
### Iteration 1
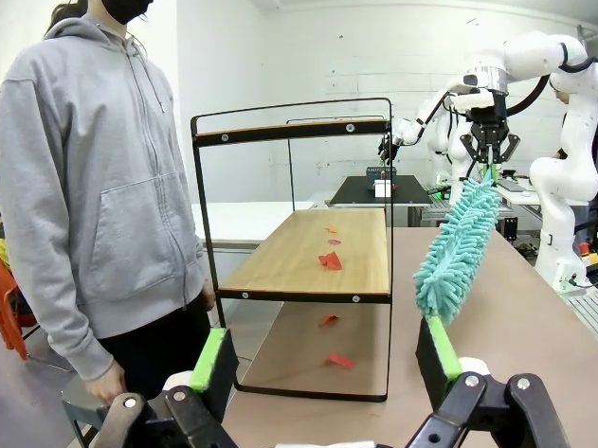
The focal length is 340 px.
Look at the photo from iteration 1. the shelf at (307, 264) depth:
0.447 meters
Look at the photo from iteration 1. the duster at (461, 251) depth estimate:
0.437 meters

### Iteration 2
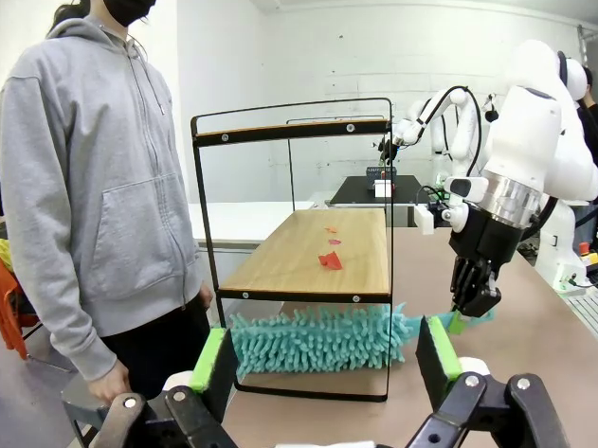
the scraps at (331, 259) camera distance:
0.442 meters
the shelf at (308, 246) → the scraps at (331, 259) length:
0.084 meters
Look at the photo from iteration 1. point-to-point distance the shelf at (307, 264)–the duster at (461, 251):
0.213 meters
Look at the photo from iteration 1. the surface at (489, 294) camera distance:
0.632 meters
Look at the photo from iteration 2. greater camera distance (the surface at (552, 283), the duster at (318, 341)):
the surface at (552, 283)
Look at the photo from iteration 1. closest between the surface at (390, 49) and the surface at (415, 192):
the surface at (415, 192)
